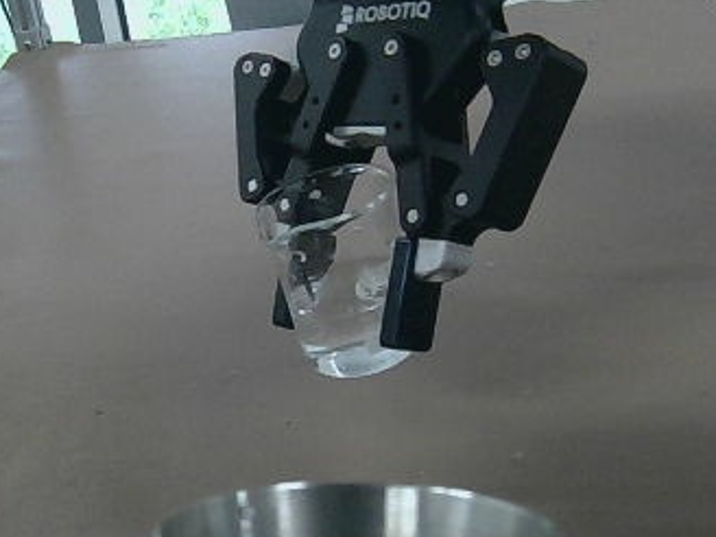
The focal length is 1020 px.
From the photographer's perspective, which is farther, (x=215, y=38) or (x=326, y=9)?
(x=215, y=38)

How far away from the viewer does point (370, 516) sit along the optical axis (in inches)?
5.23

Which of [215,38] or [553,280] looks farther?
[215,38]

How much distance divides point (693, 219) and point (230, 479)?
0.33 meters

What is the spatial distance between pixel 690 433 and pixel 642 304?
0.370 ft

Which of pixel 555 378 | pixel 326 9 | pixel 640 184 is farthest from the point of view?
pixel 640 184

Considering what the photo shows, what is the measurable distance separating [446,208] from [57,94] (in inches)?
32.42

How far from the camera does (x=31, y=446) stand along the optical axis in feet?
1.49

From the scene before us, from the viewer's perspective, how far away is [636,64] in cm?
90.2

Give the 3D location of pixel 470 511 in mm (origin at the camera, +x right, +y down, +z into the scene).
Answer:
(14, 31, 130)

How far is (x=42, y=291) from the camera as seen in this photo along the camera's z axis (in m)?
0.60

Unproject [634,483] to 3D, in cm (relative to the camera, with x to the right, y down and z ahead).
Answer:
(10.6, 8.3, 39.7)

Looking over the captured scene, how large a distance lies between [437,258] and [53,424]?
0.851 feet

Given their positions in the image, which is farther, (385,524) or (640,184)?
(640,184)

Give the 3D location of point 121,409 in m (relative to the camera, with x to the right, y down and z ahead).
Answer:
(-0.114, 0.067, 0.477)

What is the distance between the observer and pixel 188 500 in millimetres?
408

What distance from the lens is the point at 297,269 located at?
0.30m

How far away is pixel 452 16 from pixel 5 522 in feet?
0.88

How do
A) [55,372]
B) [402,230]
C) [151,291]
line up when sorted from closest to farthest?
[402,230], [55,372], [151,291]

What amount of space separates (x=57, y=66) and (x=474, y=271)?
2.372 feet

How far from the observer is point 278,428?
1.478ft

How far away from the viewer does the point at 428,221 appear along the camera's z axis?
0.941 feet

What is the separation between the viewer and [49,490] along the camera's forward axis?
42.3 cm
